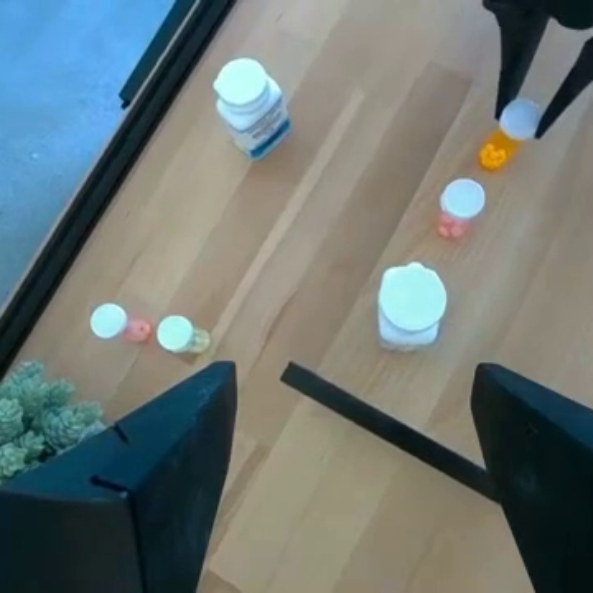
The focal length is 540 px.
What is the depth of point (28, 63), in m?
1.518
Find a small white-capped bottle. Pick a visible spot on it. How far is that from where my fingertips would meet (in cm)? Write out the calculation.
Where the fingertips would meet: pixel (355, 395), depth ≈ 11.0 cm
Small white-capped bottle: pixel (252, 101), depth ≈ 40.6 cm
Forward = object depth − fingertip depth = 40.6 − 11.0 = 29.6 cm
Right of the fingertips ≈ -5.1 cm
Down from the fingertips ≈ -17.2 cm
Total distance = √(forward² + right² + down²) = √(29.6² + (-5.1)² + (-17.2)²) = 34.6 cm
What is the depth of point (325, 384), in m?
0.264
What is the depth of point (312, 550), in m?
0.420
